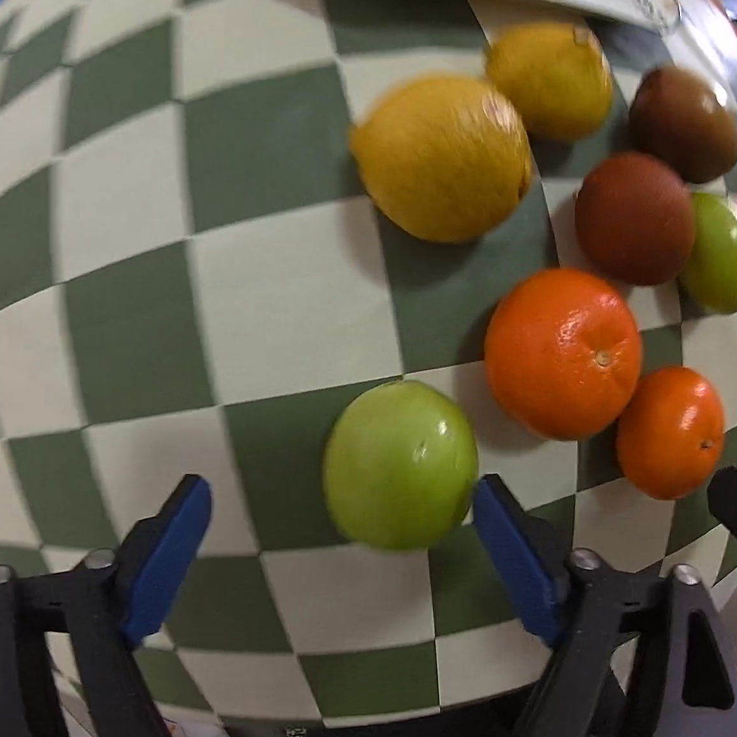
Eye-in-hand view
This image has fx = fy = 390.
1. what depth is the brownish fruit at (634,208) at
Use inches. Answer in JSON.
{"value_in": 4.3}
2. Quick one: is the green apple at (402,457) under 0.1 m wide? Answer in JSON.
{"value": true}
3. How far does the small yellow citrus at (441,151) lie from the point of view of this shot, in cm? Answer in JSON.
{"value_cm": 11.1}
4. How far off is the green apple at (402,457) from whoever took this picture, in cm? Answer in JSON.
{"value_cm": 12.8}
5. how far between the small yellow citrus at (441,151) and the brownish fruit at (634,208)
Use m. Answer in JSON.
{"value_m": 0.080}
